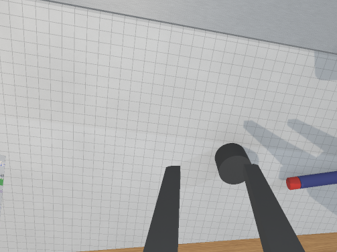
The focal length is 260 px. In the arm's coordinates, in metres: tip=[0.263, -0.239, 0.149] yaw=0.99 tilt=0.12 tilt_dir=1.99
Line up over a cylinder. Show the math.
Cylinder: at (231, 163)
Going straight down, the gripper lands at: (191, 91)
Error right in the picture ~ 0.035 m
Error up in the picture ~ -0.067 m
Picture right, in the arm's axes = (cos(yaw), sin(yaw)) = (cos(0.99), sin(0.99)) = (0.549, 0.836)
Picture up, in the arm's axes = (-sin(yaw), cos(yaw)) = (-0.836, 0.549)
Move = error right * picture right + error up * picture up = 0.035 * (0.549, 0.836) + (-0.067) * (-0.836, 0.549) = (0.075, -0.008) m
Goal = tip + move = (0.263, -0.239) + (0.075, -0.008) = (0.338, -0.247) m
Distance to move = sqrt(0.075**2 + (-0.008)**2) = 0.075 m
Lined up before the move (within 0.02 m)? 0.075 >= 0.02, so no
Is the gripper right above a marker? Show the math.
Marker: at (333, 177)
Going straight down, the gripper lands at: (191, 91)
Error right in the picture ~ 0.155 m
Error up in the picture ~ -0.103 m
Picture right, in the arm's axes = (cos(yaw), sin(yaw)) = (cos(0.99), sin(0.99)) = (0.549, 0.836)
Picture up, in the arm's axes = (-sin(yaw), cos(yaw)) = (-0.836, 0.549)
Move = error right * picture right + error up * picture up = 0.155 * (0.549, 0.836) + (-0.103) * (-0.836, 0.549) = (0.171, 0.073) m
Goal = tip + move = (0.263, -0.239) + (0.171, 0.073) = (0.434, -0.166) m
Distance to move = sqrt(0.171**2 + 0.073**2) = 0.186 m
Lined up (within 0.02 m)? 0.186 >= 0.02, so no
